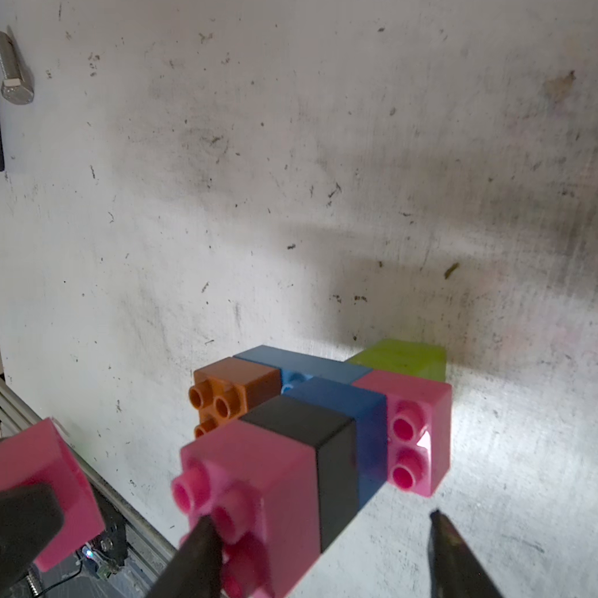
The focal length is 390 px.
Does the extended centerline of the gripper come within 2 centimetres of the orange brick seen at x=235, y=384?
1. No
2. Yes

1.

Does the end effector need a leftward or rightward shift to align with the small pink brick seen at x=28, y=459?
1. right
2. left

2.

Identify the one nearer the gripper fingertips: the pink end brick seen at x=419, y=398 or the lime green brick seen at x=393, y=355.
1. the pink end brick
2. the lime green brick

1.

